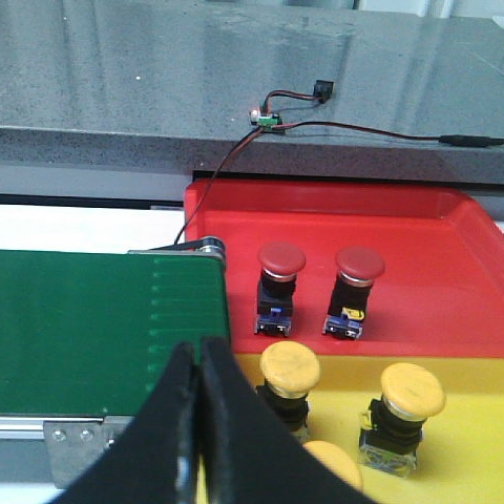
Find the true width of the red button located at (279,257).
[A] 3.6 cm
[B] 6.9 cm
[C] 13.1 cm
A
I'm trying to tell which is farther from the camera, the red tray located at (453,296) or the yellow tray located at (476,448).
[A] the red tray
[B] the yellow tray
A
Camera distance of the red button located at (279,257)?
[A] 5.0 cm
[B] 40.8 cm
[C] 20.2 cm
[D] 10.0 cm
B
